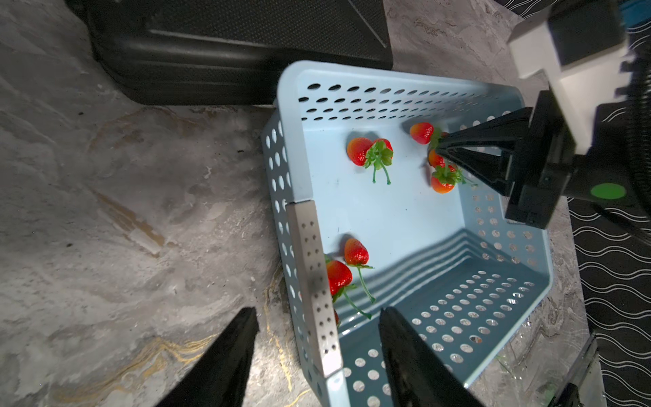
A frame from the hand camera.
is the point at (407, 222) closer than 20 inches to the camera
(A) No
(B) Yes
=> B
How much depth separates the point at (115, 96) from the point at (467, 225)?
(A) 7 inches
(B) 3 inches
=> A
Is the gap between the camera and the point at (374, 290) smaller than 4 inches?
(A) Yes
(B) No
=> B
How far is the point at (139, 17) from me, looking through this camera?
(A) 2 inches
(B) 4 inches
=> B
Tell which is farther away: the point at (397, 24) or the point at (379, 34).
(A) the point at (379, 34)
(B) the point at (397, 24)
=> B
What is the direct line distance between the point at (139, 17) and the point at (467, 225)?
(A) 3 inches
(B) 7 inches
(C) 32 inches
(D) 15 inches
=> D
need distance the point at (115, 96) to the point at (379, 34)
(A) 7 inches
(B) 3 inches
(C) 1 inch
(D) 2 inches
=> A
